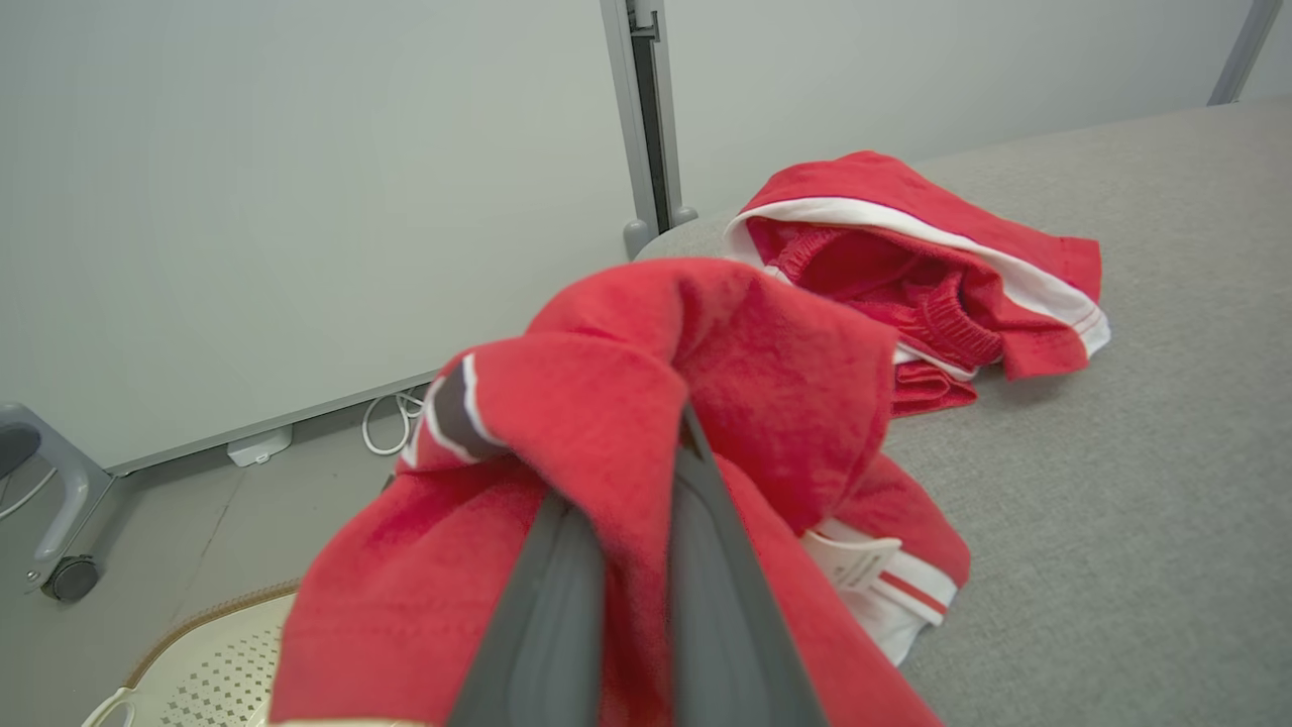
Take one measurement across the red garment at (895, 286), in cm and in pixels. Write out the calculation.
Actual size: about 19.0 cm
Edge pixels: (734, 220), (1085, 365)
Apparent size = sqrt((1085 - 734)^2 + (365 - 220)^2) = 380 px
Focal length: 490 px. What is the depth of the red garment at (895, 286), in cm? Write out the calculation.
Distance = focal length * actual size / apparent size = 490 * 19.0 / 380 = 24.5 cm
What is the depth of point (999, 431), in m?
0.229
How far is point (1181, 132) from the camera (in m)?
0.436
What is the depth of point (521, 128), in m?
0.635
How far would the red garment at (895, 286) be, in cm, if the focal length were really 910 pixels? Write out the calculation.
Distance = focal length * actual size / apparent size = 910 * 19.0 / 380 = 45.5 cm
